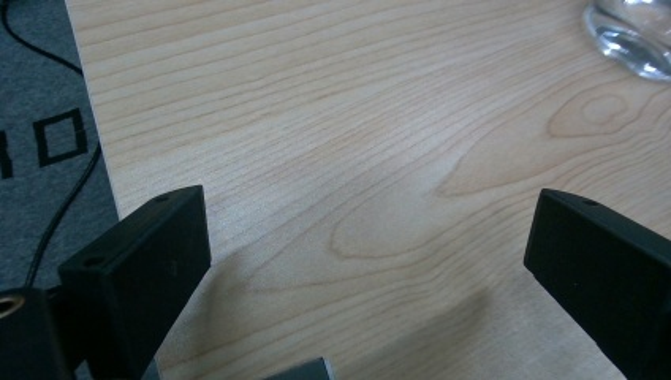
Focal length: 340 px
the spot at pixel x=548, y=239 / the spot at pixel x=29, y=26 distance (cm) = 142.3
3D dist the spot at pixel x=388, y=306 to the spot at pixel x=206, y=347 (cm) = 5.2
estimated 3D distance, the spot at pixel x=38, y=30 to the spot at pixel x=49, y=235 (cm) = 68.2
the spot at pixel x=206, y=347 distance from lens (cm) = 9.3
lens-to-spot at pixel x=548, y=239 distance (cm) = 8.5
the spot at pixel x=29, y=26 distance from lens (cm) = 101.2
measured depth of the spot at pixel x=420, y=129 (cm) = 13.3
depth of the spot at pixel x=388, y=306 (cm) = 10.1
